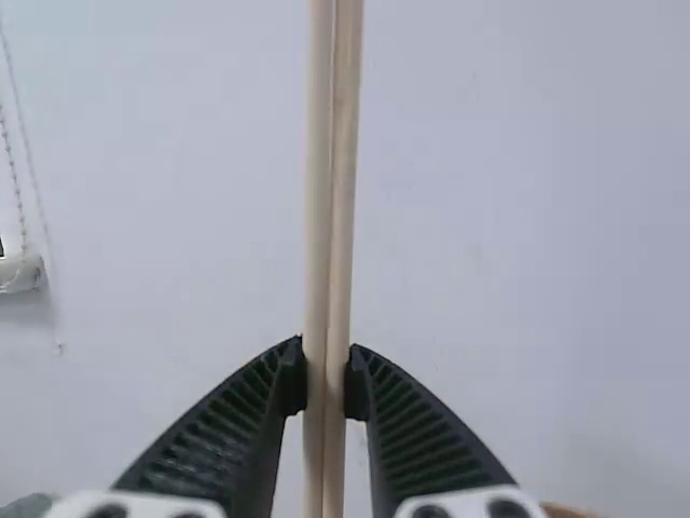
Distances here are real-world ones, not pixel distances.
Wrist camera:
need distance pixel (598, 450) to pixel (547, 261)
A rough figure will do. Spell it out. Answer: Eleven centimetres.
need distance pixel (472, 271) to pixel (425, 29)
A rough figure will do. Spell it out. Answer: Fifteen centimetres.
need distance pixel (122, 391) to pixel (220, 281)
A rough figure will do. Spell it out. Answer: Seventeen centimetres.
